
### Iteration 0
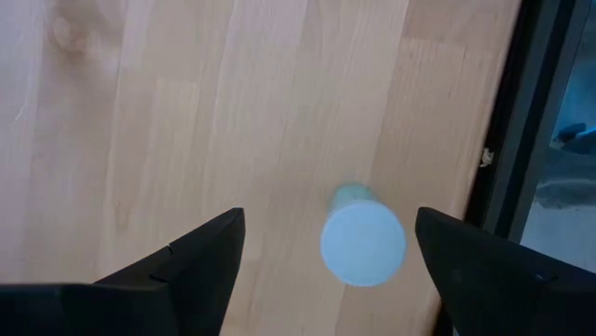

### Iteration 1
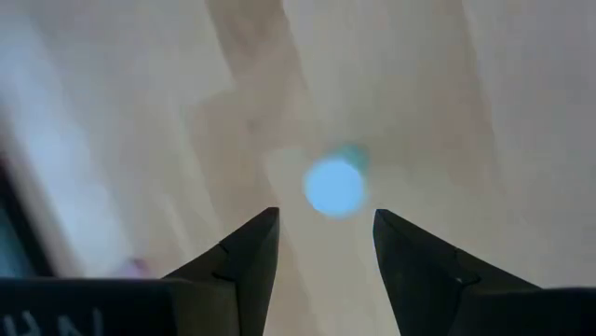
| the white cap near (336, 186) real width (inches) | 1.1 |
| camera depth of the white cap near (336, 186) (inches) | 5.3 |
